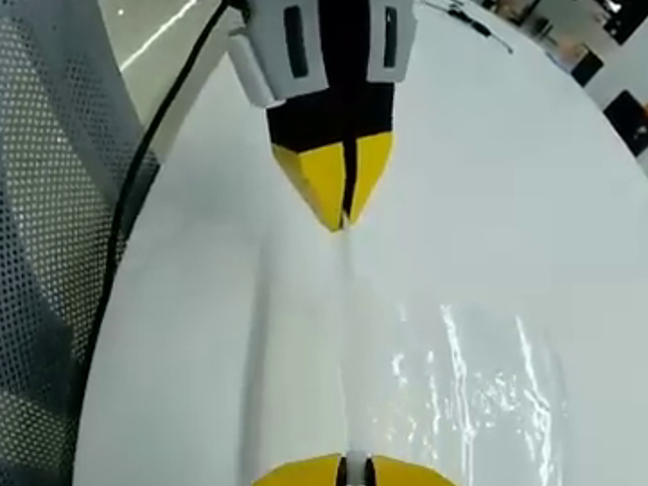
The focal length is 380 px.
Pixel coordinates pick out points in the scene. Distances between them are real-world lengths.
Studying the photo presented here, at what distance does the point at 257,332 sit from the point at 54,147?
0.15 m

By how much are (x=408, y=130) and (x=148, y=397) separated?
329 mm

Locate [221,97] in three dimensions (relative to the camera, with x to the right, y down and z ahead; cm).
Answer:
(-8.5, -12.0, 29.1)

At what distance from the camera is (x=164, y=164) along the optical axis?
0.23 meters

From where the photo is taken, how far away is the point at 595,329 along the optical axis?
311 mm

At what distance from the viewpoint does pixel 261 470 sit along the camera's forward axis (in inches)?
5.91

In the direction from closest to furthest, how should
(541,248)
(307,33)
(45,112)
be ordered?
(307,33) < (45,112) < (541,248)

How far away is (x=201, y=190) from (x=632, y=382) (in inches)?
17.78

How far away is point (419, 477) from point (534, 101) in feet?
2.68

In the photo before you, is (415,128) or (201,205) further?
(415,128)

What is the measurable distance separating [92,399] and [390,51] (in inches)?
7.98

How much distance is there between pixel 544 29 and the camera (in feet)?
11.61

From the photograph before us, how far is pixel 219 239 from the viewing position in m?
0.21

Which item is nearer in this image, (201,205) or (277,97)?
(277,97)

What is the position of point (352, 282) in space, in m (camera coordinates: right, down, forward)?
(0.017, 0.024, 0.232)

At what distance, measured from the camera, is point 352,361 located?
0.657ft

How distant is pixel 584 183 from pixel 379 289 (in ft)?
1.71

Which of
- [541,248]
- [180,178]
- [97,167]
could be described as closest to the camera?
[97,167]

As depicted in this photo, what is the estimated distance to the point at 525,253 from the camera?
1.073 ft

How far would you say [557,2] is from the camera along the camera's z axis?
3222 millimetres

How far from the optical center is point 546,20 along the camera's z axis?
3.48 meters

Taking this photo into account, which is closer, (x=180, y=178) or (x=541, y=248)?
(x=180, y=178)

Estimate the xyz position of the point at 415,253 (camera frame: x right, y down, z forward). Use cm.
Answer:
(6.5, 0.7, 26.7)
